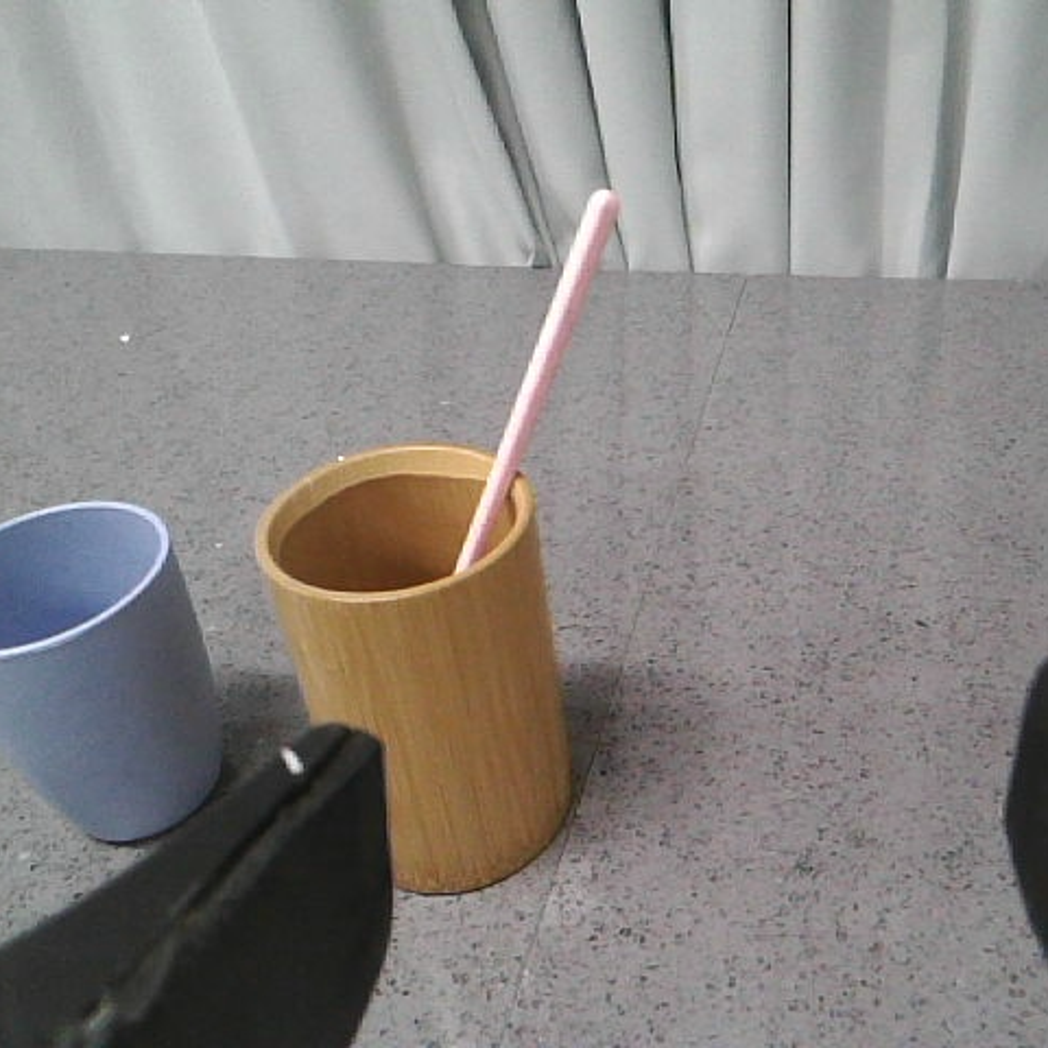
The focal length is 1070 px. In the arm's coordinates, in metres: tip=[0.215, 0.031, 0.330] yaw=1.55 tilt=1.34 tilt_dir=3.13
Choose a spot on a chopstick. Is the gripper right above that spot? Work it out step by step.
Chopstick: pixel (540, 376)
Where the gripper would land: below the image
Error right in the image ≈ -0.046 m
Error up in the image ≈ 0.207 m
Image right, in the arm's axes = (cos(yaw), sin(yaw)) = (cos(1.55), sin(1.55)) = (0.021, 1.000)
Image up, in the arm's axes = (-sin(yaw), cos(yaw)) = (-1.000, 0.021)
Move = error right × image right + error up × image up = -0.046 × (0.021, 1.000) + 0.207 × (-1.000, 0.021) = (-0.208, -0.042) m
New position = tip + move = (0.215, 0.031) + (-0.208, -0.042) = (0.007, -0.011) m
Length of the move = √((-0.208)² + (-0.042)²) = 0.212 m
Lined up (within 0.02 m)? 0.212 ≥ 0.02, so no
